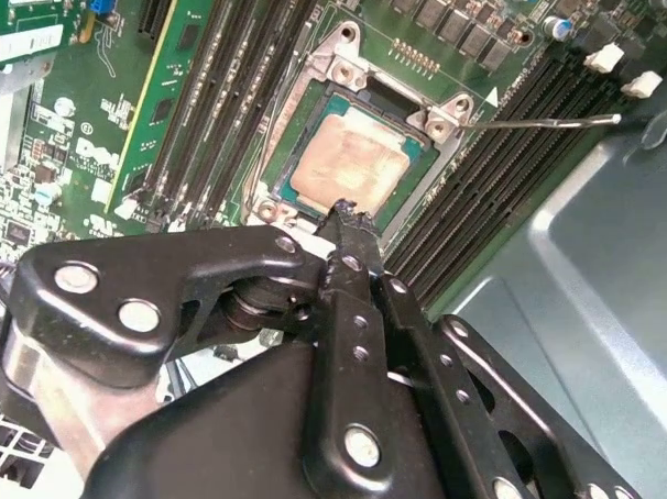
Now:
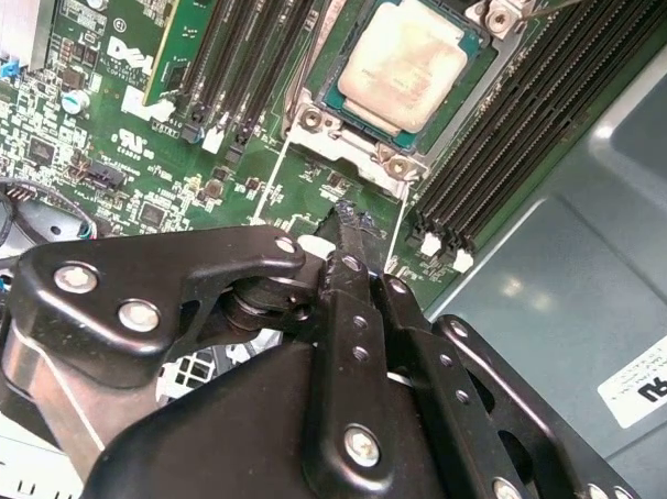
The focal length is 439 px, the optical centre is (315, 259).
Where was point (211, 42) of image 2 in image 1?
[172, 145]
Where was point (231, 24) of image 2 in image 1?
[190, 128]
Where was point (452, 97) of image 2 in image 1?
[400, 189]
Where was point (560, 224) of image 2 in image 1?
[501, 308]
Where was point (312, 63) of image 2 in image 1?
[266, 160]
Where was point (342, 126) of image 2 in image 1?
[298, 215]
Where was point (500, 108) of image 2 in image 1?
[445, 199]
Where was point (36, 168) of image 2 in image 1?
[14, 247]
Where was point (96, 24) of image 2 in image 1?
[65, 128]
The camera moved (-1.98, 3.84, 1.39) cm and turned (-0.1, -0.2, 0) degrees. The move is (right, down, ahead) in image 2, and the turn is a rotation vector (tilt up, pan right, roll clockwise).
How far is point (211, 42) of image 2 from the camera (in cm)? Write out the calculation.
In image 1: (172, 145)
Lens distortion: small
Corrected for the turn = (172, 145) rotated by (0.1, 0.2, 0) degrees = (174, 144)
Shift in y = 144 - 42 = 102 px
Pixels from centre = 144 - 259 = -115 px
Depth = (focal length * move down - pixels from centre * move ahead) / shift = (439 * 3.84 - (-115) * 1.39) / 102 = (1685.76 - (-159.85)) / 102 = 1845.61 / 102 = 18.1 cm
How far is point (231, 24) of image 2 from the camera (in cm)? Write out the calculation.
In image 1: (190, 128)
Lens distortion: small
Corrected for the turn = (190, 128) rotated by (0.1, 0.2, 0) degrees = (192, 127)
Shift in y = 127 - 24 = 103 px
Pixels from centre = 127 - 259 = -132 px
Depth = (focal length * move down - pixels from centre * move ahead) / shift = (439 * 3.84 - (-132) * 1.39) / 103 = (1685.76 - (-183.48)) / 103 = 1869.24 / 103 = 18.1 cm
